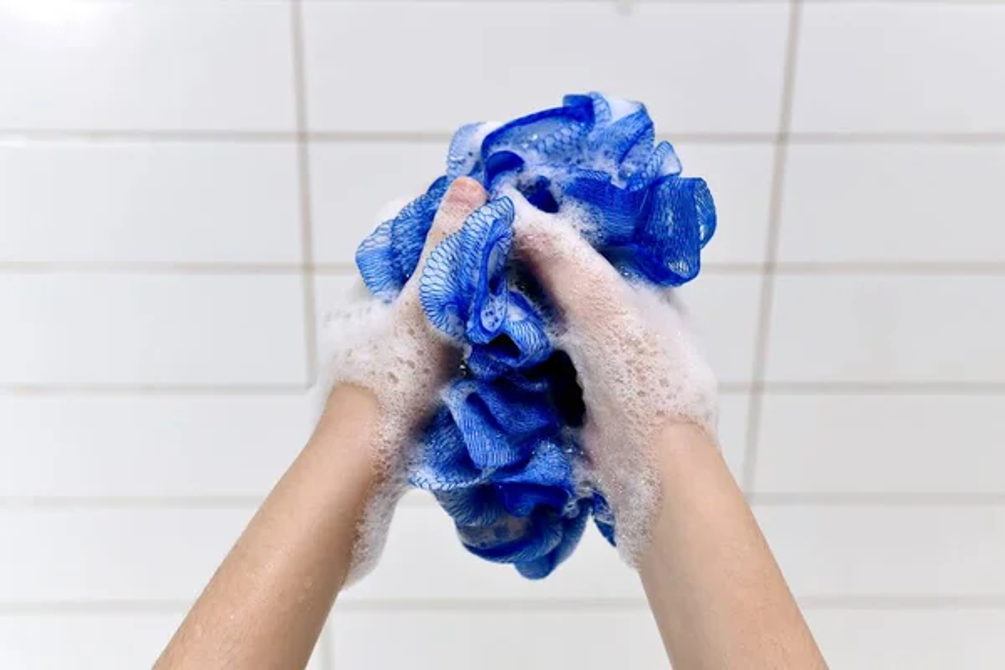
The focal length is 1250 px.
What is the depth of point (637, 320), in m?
0.454
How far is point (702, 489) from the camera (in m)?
0.425
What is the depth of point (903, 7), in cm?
59.2
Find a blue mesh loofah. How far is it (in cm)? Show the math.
Pixel: (508, 315)
Edge pixels: (478, 553), (582, 97)
Apparent size = sqrt((582 - 478)**2 + (553 - 97)**2) = 468 px
Real size ~ 17.0 cm
Distance from the camera = focal length * real size / apparent size = 1250 * 17.0 / 468 = 45.4 cm
